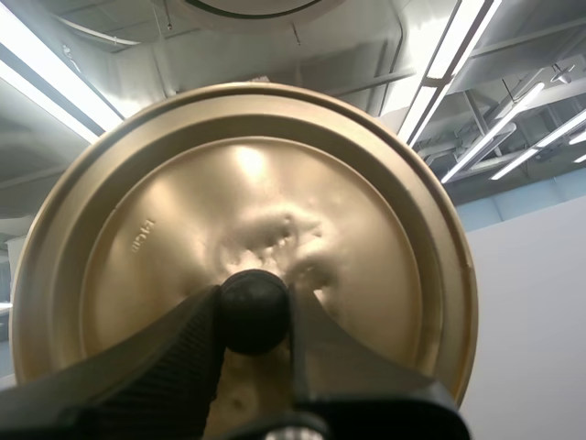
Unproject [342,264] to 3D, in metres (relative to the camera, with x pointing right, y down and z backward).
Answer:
(0.017, 0.018, -0.144)

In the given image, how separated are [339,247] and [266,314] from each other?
4.1 centimetres

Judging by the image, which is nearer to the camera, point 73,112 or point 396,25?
point 73,112

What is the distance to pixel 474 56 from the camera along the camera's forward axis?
8.052 ft

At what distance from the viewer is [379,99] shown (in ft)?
8.96

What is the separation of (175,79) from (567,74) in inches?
134.23

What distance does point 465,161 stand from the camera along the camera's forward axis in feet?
15.19

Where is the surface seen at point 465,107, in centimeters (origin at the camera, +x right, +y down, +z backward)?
(183.1, -122.7, -390.1)

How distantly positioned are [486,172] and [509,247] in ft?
17.43

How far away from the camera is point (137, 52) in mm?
1990

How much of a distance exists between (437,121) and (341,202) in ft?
14.33

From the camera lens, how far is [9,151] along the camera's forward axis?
234.8 cm

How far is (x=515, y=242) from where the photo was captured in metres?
0.56

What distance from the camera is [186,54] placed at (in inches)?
79.63

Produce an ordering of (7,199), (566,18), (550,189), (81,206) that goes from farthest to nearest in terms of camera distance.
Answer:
1. (550,189)
2. (7,199)
3. (566,18)
4. (81,206)

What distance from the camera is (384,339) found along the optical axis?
14.0 cm

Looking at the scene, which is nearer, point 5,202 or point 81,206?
point 81,206

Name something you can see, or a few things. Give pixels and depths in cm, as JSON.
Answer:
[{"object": "gold lid", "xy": [243, 235], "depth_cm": 14.3}]
